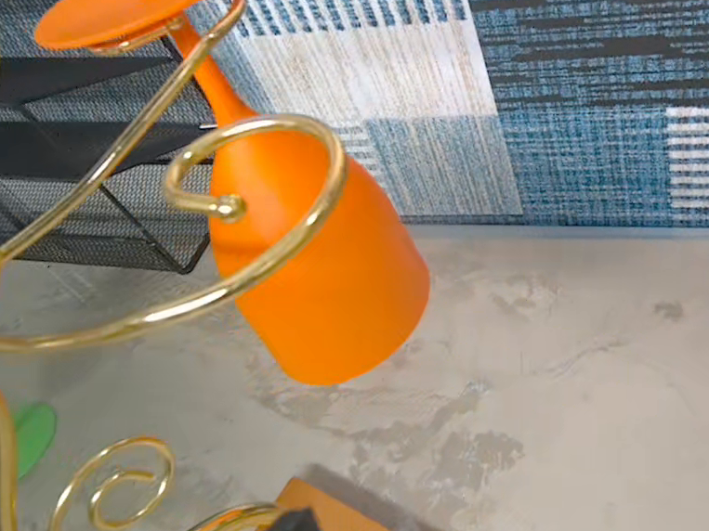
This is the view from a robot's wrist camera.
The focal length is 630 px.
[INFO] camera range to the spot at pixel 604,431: 42 cm
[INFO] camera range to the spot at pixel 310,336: 30 cm
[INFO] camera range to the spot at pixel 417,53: 50 cm
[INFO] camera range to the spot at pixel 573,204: 55 cm
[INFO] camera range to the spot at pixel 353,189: 28 cm
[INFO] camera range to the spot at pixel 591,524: 39 cm
